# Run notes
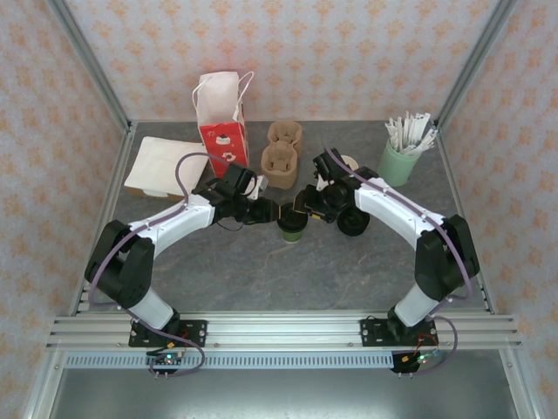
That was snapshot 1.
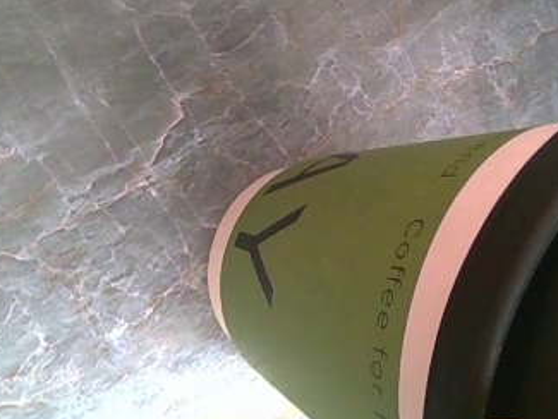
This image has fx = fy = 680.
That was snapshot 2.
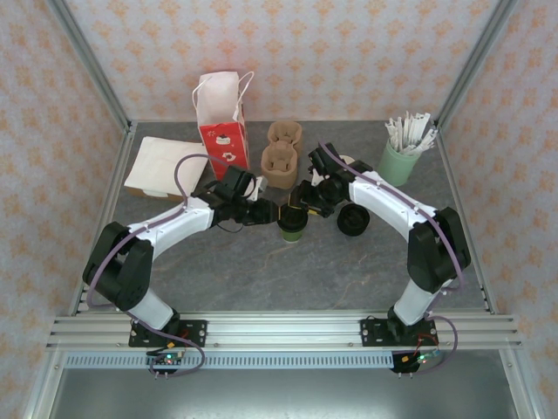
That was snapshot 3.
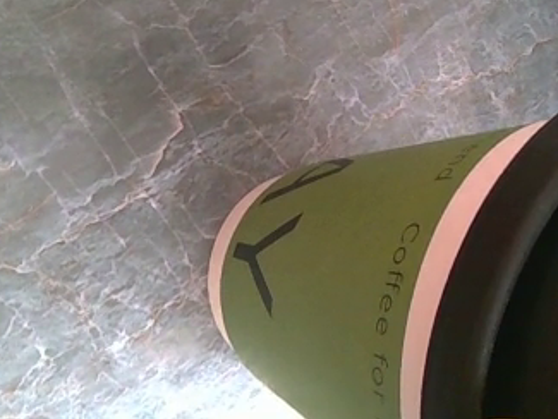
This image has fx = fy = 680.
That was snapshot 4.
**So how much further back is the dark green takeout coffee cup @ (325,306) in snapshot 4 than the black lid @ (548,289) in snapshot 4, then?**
Approx. 3.2cm.

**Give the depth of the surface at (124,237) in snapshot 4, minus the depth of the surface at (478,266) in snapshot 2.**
8.7cm.

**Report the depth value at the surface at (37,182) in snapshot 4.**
Approx. 16.5cm.

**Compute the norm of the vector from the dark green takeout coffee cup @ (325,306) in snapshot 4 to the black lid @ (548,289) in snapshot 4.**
Approx. 4.3cm.

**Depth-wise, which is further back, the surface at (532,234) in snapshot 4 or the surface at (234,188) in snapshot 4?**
The surface at (234,188) in snapshot 4.

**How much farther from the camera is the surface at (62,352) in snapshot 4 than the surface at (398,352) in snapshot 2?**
7.3cm.

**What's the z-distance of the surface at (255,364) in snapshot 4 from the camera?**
Approx. 16.3cm.

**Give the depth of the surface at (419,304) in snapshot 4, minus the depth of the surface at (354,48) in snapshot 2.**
-10.9cm.

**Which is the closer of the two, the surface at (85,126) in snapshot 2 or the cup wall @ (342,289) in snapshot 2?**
The cup wall @ (342,289) in snapshot 2.

